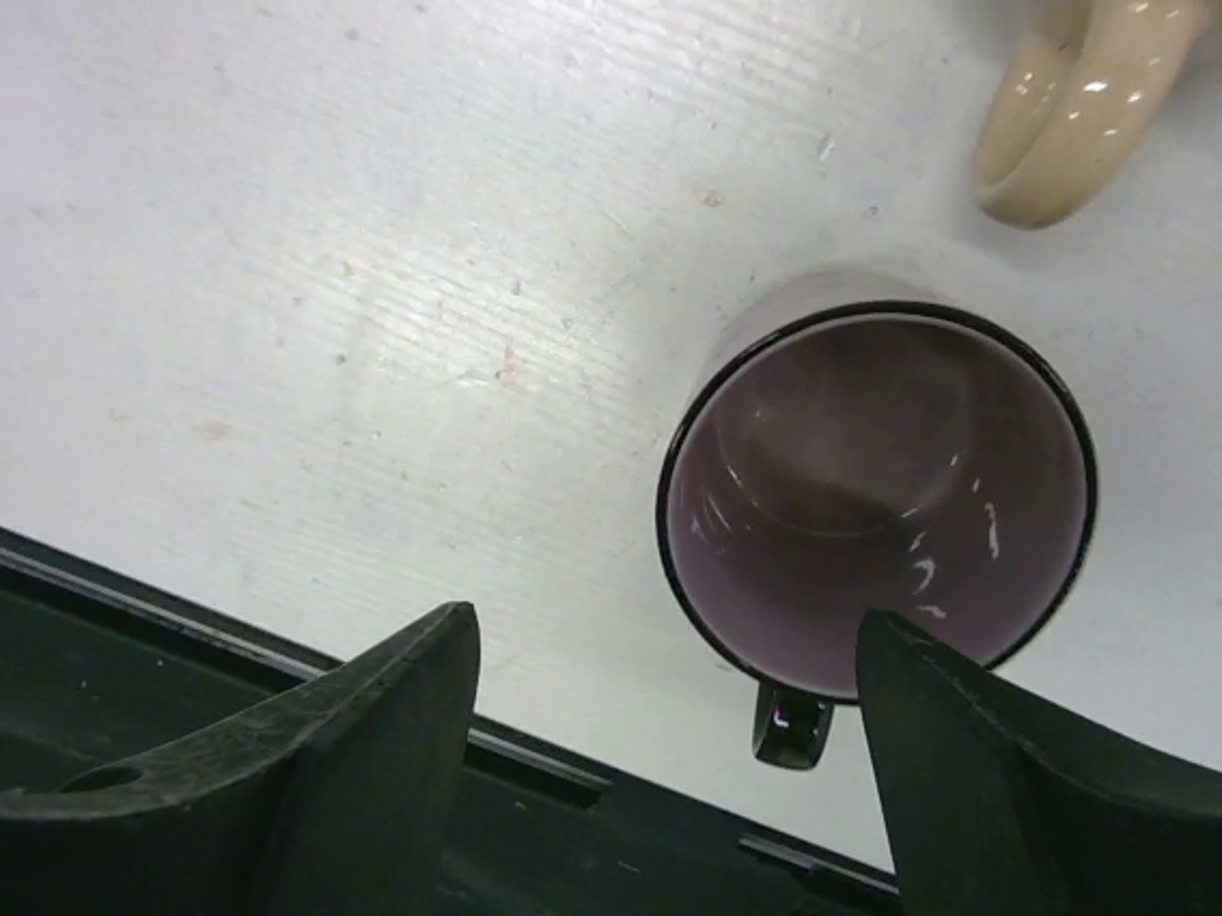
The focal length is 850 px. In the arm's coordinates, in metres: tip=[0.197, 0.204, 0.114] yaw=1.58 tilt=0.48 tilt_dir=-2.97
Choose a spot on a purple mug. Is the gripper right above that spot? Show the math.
Purple mug: at (882, 453)
Spot straight below the gripper: (692, 538)
Offset right in the picture ≈ 0.049 m
Offset up in the picture ≈ 0.000 m
Picture right, in the arm's axes = (cos(yaw), sin(yaw)) = (cos(1.58), sin(1.58)) = (-0.009, 1.000)
Picture up, in the arm's axes = (-sin(yaw), cos(yaw)) = (-1.000, -0.009)
Move = offset right × picture right + offset up × picture up = 0.049 × (-0.009, 1.000) + 0.000 × (-1.000, -0.009) = (0.000, 0.049) m
Target = tip + move = (0.197, 0.204) + (0.000, 0.049) = (0.197, 0.253) m
Distance to move = √(0.000² + 0.049²) = 0.049 m
Lined up (within 0.02 m)? 0.049 ≥ 0.02, so no
